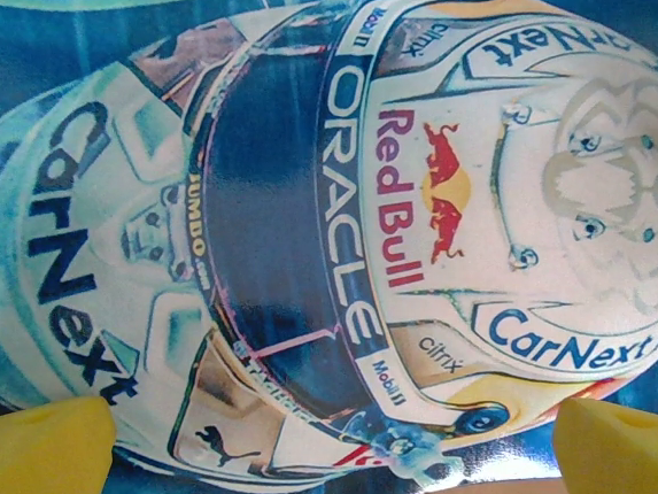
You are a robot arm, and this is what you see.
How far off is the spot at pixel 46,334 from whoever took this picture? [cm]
Somewhere near 9.2 centimeters.
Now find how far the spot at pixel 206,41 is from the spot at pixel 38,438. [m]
approx 0.089 meters
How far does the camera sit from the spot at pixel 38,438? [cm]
7.2 centimeters.
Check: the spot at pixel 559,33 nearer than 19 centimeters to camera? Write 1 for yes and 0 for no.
1
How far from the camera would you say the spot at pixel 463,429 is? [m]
The depth is 0.128 meters.
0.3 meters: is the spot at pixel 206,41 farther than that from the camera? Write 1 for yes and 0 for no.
0
